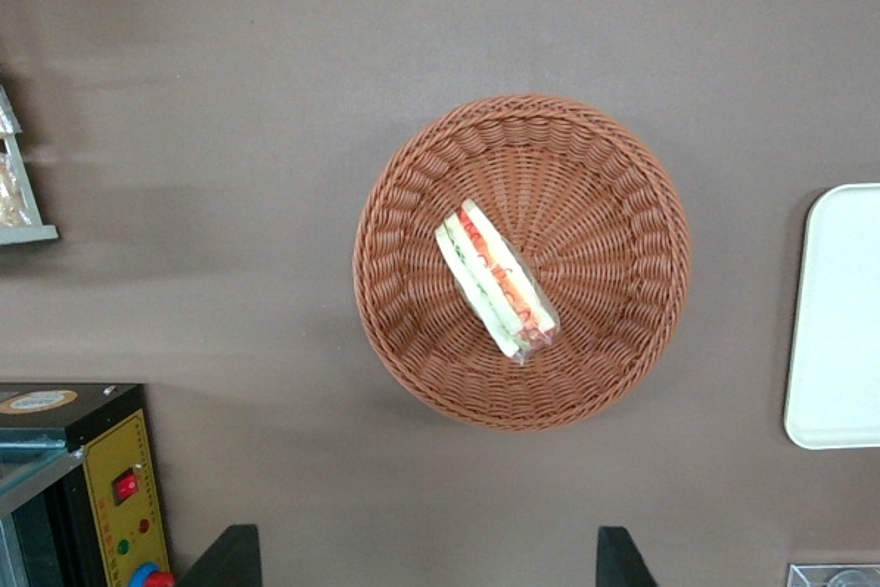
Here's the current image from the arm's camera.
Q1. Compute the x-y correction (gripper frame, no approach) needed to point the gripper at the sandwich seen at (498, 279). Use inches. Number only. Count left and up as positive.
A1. [-1.3, 2.3]

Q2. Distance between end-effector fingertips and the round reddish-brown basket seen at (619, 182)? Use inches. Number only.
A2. 16.5

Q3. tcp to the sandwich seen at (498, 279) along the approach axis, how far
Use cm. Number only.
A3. 30.9

